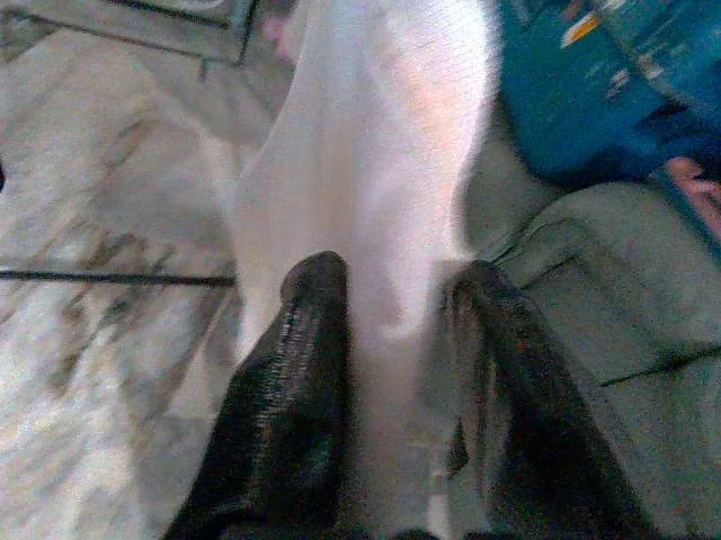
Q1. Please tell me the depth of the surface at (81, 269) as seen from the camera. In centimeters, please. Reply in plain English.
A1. Along the camera's viewing axis, the surface at (81, 269) is 73.9 cm out.

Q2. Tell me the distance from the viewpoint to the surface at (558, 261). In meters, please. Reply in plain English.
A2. The surface at (558, 261) has a depth from the camera of 0.569 m.

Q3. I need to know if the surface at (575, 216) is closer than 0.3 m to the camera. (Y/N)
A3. N

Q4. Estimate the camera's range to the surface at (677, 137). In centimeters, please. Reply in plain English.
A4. The surface at (677, 137) appears at a camera distance of 49.1 cm.

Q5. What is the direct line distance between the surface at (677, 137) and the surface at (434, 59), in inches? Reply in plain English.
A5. From the surface at (677, 137) to the surface at (434, 59) it is 21.1 in.

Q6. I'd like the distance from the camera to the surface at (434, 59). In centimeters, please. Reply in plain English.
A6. The range from the camera to the surface at (434, 59) is 8.1 cm.

